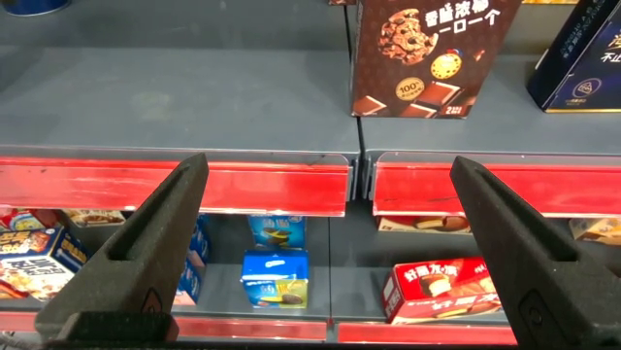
Between the brown cookie box at (426, 53) and the spot at (233, 189), the lens is nearest to the brown cookie box at (426, 53).
Depth-wise, of the spot at (180, 240) and the red rail at (243, 185), the nearer is the spot at (180, 240).
Seen from the camera, the spot at (336, 185) lies at a depth of 0.224 meters.
The spot at (463, 336) sits 0.511 meters from the camera.
